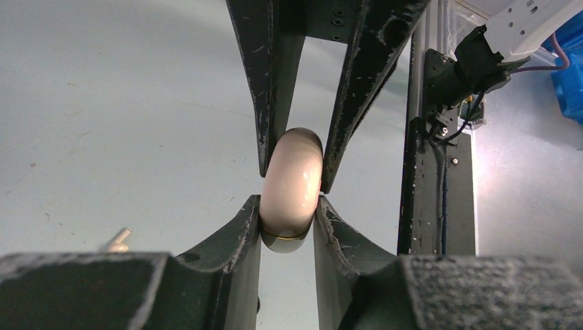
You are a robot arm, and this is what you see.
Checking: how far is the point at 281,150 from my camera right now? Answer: 12.1 cm
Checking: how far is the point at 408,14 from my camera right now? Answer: 8.8 cm
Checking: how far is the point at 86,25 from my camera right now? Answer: 38.0 cm
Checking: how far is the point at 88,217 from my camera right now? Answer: 31.2 cm
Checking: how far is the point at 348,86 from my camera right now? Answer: 10.8 cm
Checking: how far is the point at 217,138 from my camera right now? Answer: 38.8 cm
